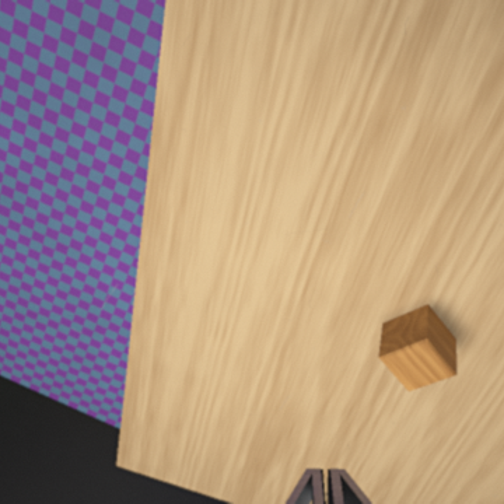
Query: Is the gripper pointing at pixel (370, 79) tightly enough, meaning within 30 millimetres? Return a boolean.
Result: False
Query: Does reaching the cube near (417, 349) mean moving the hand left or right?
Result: Right.
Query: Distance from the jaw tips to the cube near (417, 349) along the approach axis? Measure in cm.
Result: 21.7 centimetres.
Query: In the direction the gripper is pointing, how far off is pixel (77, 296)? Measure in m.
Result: 0.306 metres.
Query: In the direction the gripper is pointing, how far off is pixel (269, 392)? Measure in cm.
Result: 29.0 centimetres.
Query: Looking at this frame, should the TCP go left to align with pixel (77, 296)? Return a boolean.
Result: True
